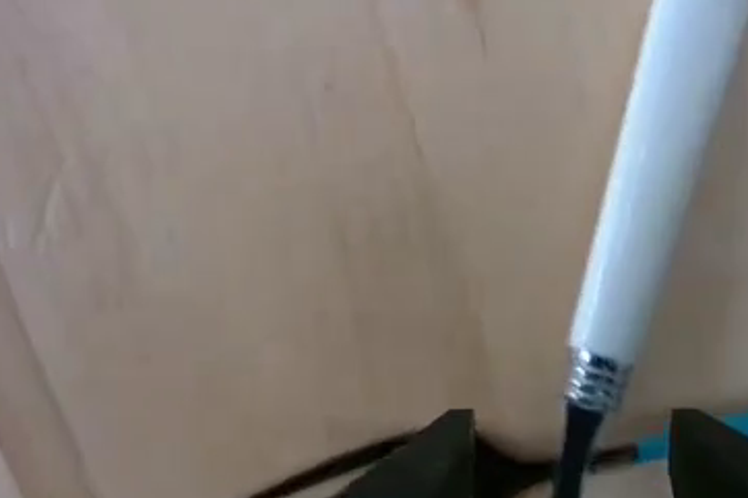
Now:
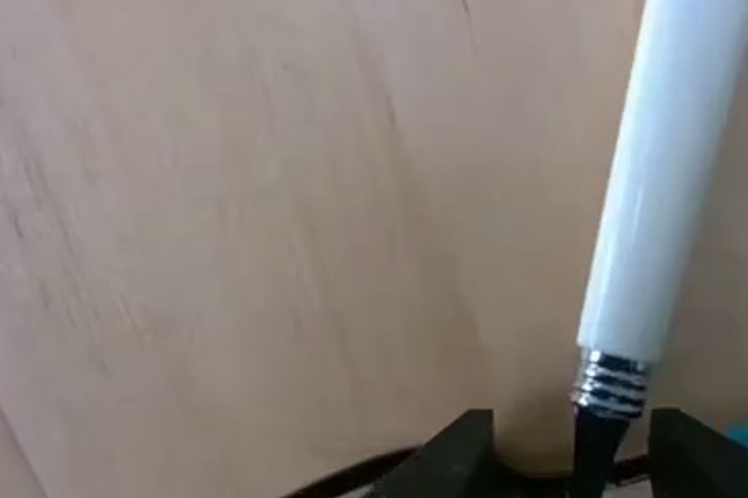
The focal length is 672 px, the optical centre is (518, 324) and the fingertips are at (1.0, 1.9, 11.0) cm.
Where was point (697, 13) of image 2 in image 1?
[682, 68]
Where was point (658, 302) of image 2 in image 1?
[640, 310]
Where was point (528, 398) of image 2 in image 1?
[521, 391]
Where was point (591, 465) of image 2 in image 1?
[576, 452]
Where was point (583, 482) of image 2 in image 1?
[569, 467]
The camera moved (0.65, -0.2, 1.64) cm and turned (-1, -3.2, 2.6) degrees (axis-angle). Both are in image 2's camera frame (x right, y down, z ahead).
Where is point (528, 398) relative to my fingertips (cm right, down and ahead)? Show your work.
Same point in image 1: (521, 391)
Lens distortion: small
Without the rotation = (521, 391) rotated by (1, 3.2, -2.6) degrees = (561, 378)
Shift in x = 561 - 528 = 33 px
Pixels from centre = 561 - 518 = 43 px
Depth = (focal length · move right - pixels from centre · move ahead) / shift = (672 · 0.65 - 43 · 1.64) / 33 = (436.8 - 70.52) / 33 = 366.28 / 33 = 11.1 cm
Right of the camera = (x - centre x) · depth / focal length = (528 - 518) · 11.1 / 672 = 0.2 cm
Down from the camera = (y - centre y) · depth / focal length = (398 - 324) · 11.1 / 672 = 1.2 cm
Offset = (right, down, depth) - fingertips = (0.2, 1.2, 11.1) - (1.0, 1.9, 11.0) = (-0.8, -0.7, 0.1) cm
Would closing now pinch that exact spot? yes
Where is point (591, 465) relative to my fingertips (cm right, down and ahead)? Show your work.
Same point in image 1: (576, 452)
Lens distortion: small
Without the rotation = (576, 452) rotated by (1, 3.2, -2.6) degrees = (619, 437)
Shift in x = 619 - 591 = 28 px
Pixels from centre = 619 - 518 = 101 px
Depth = (focal length · move right - pixels from centre · move ahead) / shift = (672 · 0.65 - 101 · 1.64) / 28 = (436.8 - 165.64) / 28 = 271.16 / 28 = 9.7 cm
Right of the camera = (x - centre x) · depth / focal length = (591 - 518) · 9.7 / 672 = 1.1 cm
Down from the camera = (y - centre y) · depth / focal length = (465 - 324) · 9.7 / 672 = 2.0 cm
Offset = (right, down, depth) - fingertips = (1.1, 2.0, 9.7) - (1.0, 1.9, 11.0) = (0.1, 0.1, -1.3) cm
Would closing now pinch that exact spot? yes
